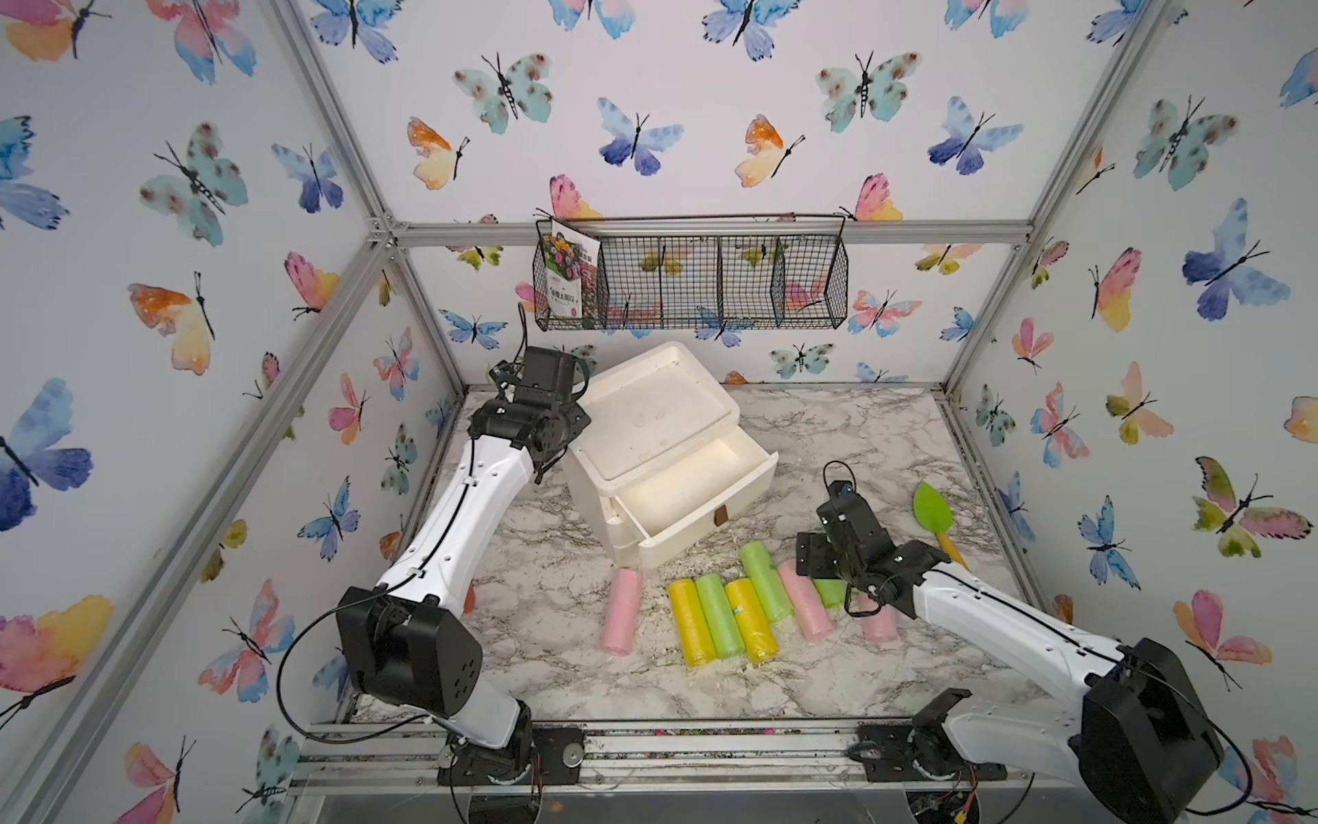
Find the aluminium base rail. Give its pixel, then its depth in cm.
(865, 761), 74.3 cm
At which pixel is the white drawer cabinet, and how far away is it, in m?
(662, 448), 0.812 m
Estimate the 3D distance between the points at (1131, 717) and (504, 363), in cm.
75.2
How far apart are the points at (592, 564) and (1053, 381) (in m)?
0.89
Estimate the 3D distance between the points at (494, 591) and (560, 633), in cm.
14.9
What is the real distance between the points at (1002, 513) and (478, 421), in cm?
103.7
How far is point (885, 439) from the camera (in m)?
1.13
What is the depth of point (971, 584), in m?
0.55
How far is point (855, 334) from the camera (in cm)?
116.8
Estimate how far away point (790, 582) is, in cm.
89.0
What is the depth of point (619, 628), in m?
0.85
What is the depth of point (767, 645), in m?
0.82
